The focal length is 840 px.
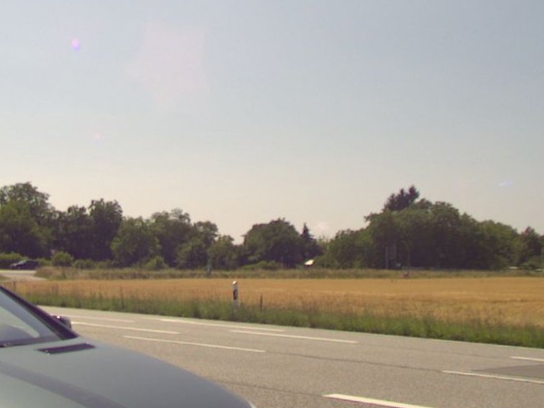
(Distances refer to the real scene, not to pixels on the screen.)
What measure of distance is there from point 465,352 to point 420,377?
525cm

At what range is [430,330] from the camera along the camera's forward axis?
19.5 meters

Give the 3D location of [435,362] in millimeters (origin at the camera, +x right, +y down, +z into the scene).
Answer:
(2392, 2349, 13328)

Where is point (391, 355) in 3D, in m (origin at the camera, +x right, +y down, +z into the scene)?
(1.88, 2.43, 14.28)

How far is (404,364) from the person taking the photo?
12.6m

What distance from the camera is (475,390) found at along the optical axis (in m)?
9.86

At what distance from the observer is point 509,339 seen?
59.8 ft

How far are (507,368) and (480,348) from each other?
15.0 ft

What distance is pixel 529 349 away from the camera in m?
17.9

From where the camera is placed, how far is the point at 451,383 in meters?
10.3

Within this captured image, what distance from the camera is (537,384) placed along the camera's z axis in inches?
421

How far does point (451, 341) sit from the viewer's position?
18878mm

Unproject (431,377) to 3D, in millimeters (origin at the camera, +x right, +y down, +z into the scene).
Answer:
(1927, 2116, 10973)

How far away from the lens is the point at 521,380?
1103 centimetres
